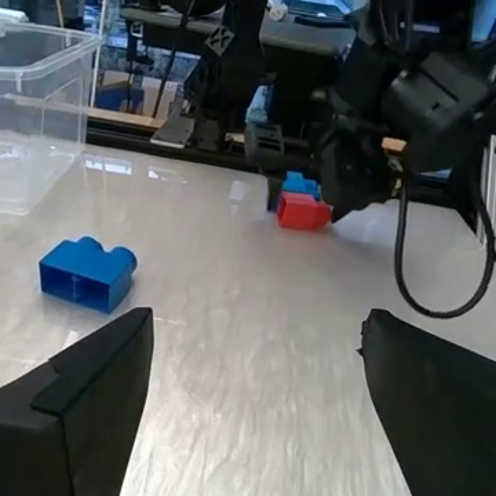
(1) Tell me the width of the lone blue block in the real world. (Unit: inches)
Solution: 2.8 in
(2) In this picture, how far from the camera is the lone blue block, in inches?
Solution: 13.5 in
